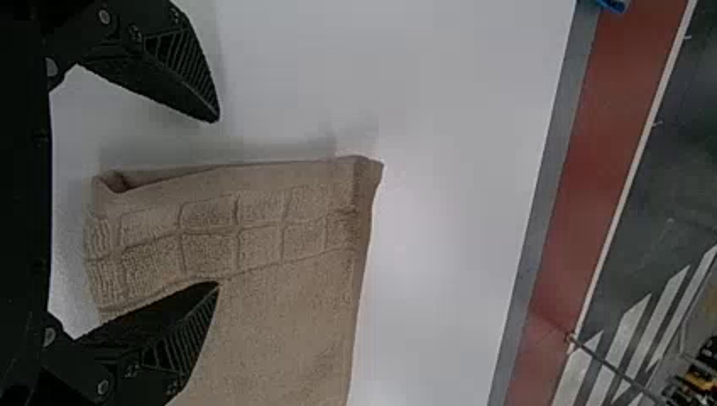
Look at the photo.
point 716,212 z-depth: 3.842 m
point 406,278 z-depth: 0.327 m
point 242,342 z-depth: 0.248 m
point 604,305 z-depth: 3.129 m
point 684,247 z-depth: 3.719 m
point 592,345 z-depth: 3.363 m
